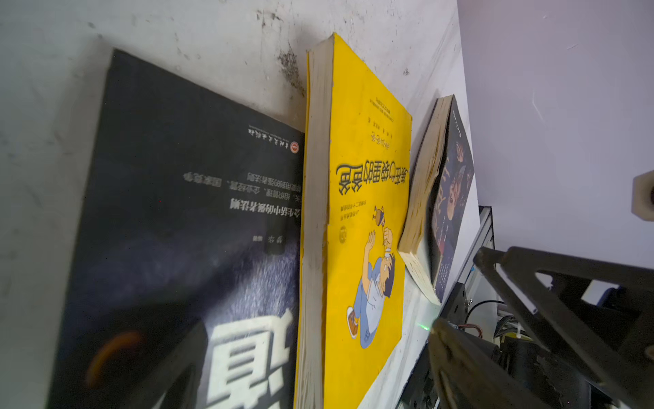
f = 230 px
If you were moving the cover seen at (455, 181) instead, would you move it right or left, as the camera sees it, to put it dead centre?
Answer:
left
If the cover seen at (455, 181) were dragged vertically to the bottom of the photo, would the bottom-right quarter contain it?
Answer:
yes
